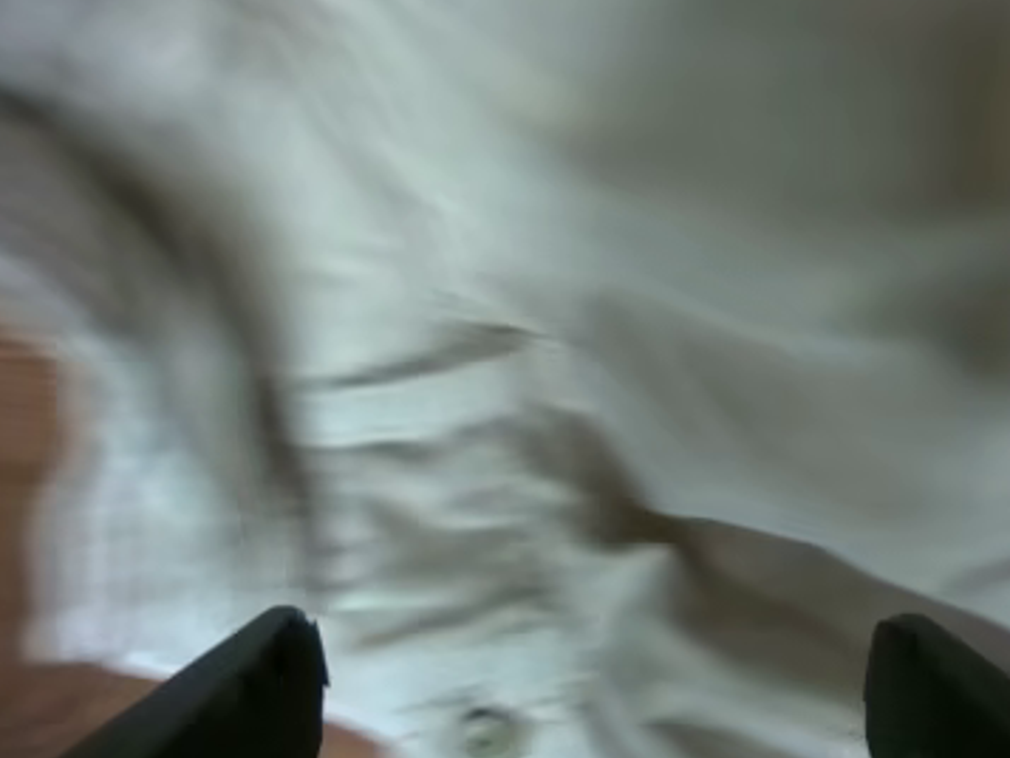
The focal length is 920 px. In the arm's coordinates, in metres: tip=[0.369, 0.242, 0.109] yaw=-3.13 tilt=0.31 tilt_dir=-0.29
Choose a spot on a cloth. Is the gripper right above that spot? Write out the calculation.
Cloth: pixel (717, 238)
Where the gripper would land: (751, 315)
Offset right in the image ≈ -0.008 m
Offset up in the image ≈ 0.016 m
Image right, in the arm's axes = (cos(yaw), sin(yaw)) = (cos(-3.13), sin(-3.13)) = (-1.000, -0.012)
Image up, in the arm's axes = (-sin(yaw), cos(yaw)) = (0.012, -1.000)
Move = offset right · image right + offset up · image up = -0.008 · (-1.000, -0.012) + 0.016 · (0.012, -1.000) = (0.008, -0.016) m
Goal = tip + move = (0.369, 0.242) + (0.008, -0.016) = (0.377, 0.226) m
Distance to move = √(0.008² + (-0.016)²) = 0.018 m
Lined up (within 0.02 m)? 0.018 < 0.02, so yes
